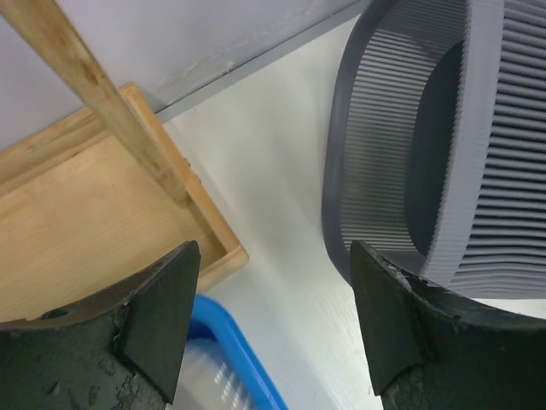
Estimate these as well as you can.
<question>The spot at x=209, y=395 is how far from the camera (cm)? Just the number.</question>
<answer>21.7</answer>
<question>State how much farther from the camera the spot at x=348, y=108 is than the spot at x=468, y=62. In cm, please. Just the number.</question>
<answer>23.7</answer>
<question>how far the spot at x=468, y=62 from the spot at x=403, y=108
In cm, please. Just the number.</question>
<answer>24.0</answer>
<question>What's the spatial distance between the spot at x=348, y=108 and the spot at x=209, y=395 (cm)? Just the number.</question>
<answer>33.4</answer>
